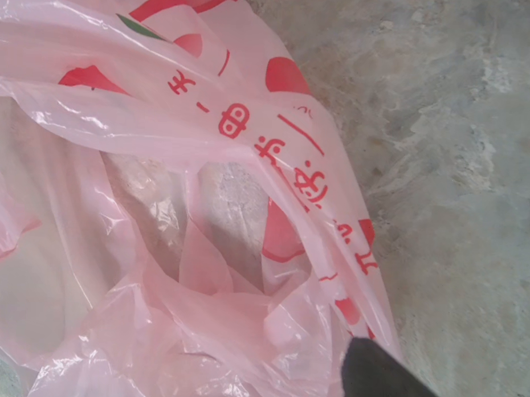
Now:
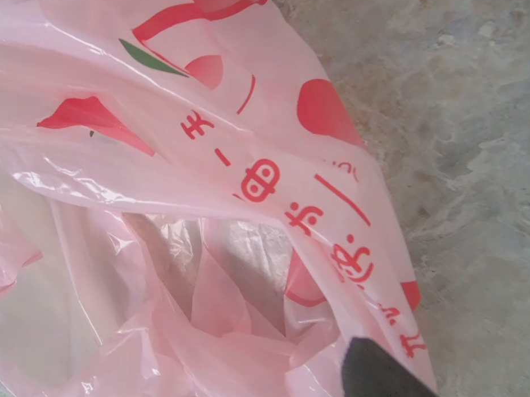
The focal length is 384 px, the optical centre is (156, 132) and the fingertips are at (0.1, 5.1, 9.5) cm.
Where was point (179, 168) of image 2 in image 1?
[168, 112]
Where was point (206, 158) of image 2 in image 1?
[189, 108]
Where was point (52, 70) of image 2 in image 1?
[58, 41]
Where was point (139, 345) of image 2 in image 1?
[132, 299]
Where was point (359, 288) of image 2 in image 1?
[317, 207]
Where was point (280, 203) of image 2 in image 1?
[250, 137]
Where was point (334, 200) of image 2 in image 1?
[294, 133]
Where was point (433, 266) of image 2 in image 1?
[388, 219]
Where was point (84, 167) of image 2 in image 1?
[89, 108]
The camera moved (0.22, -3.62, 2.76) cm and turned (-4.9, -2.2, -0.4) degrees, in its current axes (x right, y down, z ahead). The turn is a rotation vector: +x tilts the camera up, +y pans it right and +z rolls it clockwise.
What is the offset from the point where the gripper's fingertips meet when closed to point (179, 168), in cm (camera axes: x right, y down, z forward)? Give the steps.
Same point in image 1: (168, 112)
Lens distortion: small
Corrected for the turn = (168, 112) rotated by (4.9, 2.2, 0.4) degrees = (183, 79)
Disparity in y = 79 - 168 = -89 px
Pixels from centre = 79 - 132 = -53 px
Depth = (focal length × move down - pixels from centre × move ahead) / disparity = (384 × (-3.62) - (-53) × 2.76) / (-89) = (-1390.08 - (-146.28)) / (-89) = -1243.8 / (-89) = 14.0 cm
Right of the camera = (x - centre x) × depth / focal length = (179 - 156) × 14.0 / 384 = 0.8 cm
Down from the camera = (y - centre y) × depth / focal length = (168 - 132) × 14.0 / 384 = 1.3 cm
From the fingertips = (right, down, depth) - fingertips = (0.8, 1.3, 14.0) - (0.1, 5.1, 9.5) = (0.7, -3.8, 4.5) cm
Is that point where the fingertips would close? no
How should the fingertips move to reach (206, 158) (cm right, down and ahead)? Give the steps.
Same point in image 1: (189, 108)
Lens distortion: small
Corrected for the turn = (189, 108) rotated by (4.9, 2.2, 0.4) degrees = (205, 75)
Disparity in y = 75 - 158 = -83 px
Pixels from centre = 75 - 132 = -57 px
Depth = (focal length × move down - pixels from centre × move ahead) / disparity = (384 × (-3.62) - (-57) × 2.76) / (-83) = (-1390.08 - (-157.32)) / (-83) = -1232.76 / (-83) = 14.9 cm
Right of the camera = (x - centre x) × depth / focal length = (206 - 156) × 14.9 / 384 = 1.9 cm
Down from the camera = (y - centre y) × depth / focal length = (158 - 132) × 14.9 / 384 = 1.0 cm
From the fingertips = (right, down, depth) - fingertips = (1.9, 1.0, 14.9) - (0.1, 5.1, 9.5) = (1.8, -4.1, 5.4) cm
Is that point where the fingertips would close? no
